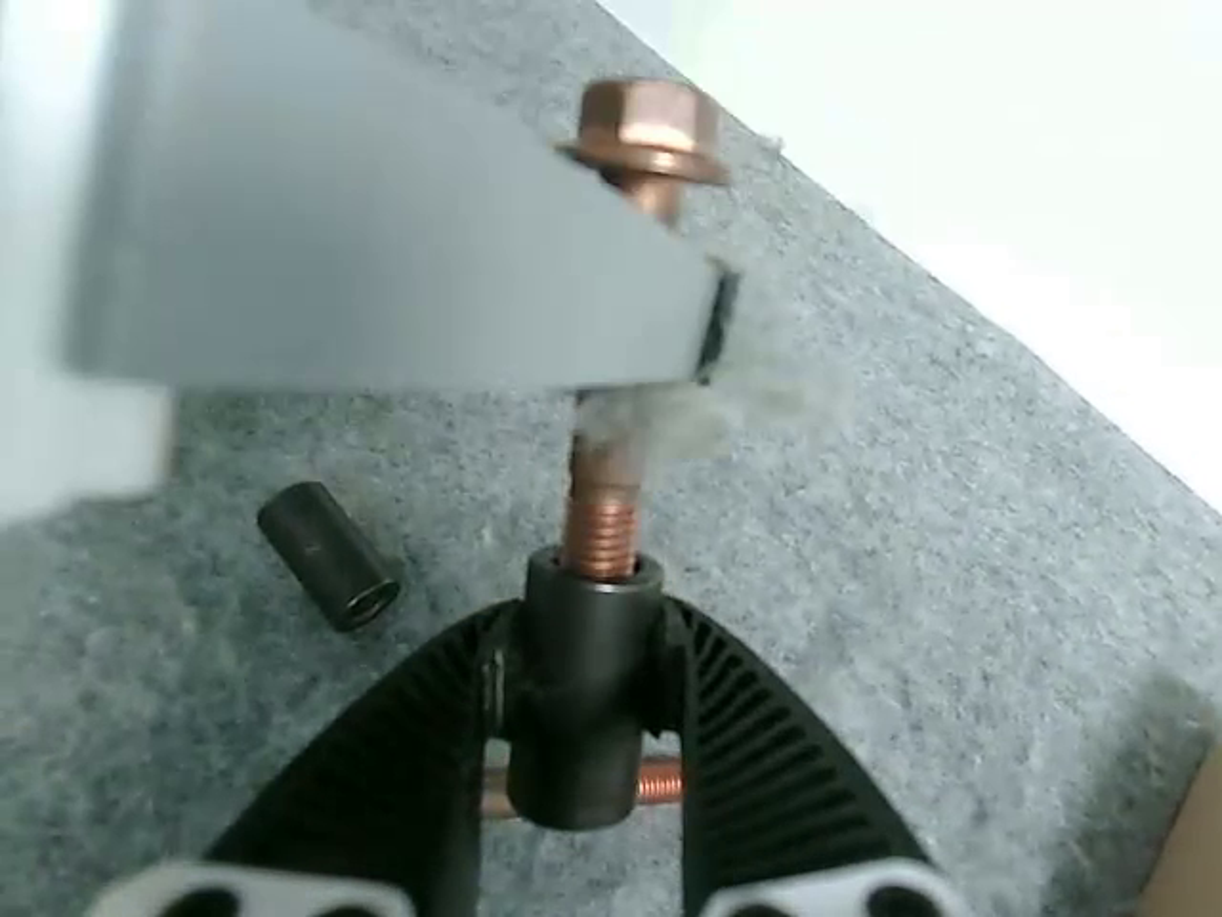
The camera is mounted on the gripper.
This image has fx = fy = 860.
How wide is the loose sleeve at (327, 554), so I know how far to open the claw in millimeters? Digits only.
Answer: 18
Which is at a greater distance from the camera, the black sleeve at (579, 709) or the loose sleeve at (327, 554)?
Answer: loose sleeve
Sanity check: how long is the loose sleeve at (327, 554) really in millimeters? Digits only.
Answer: 38
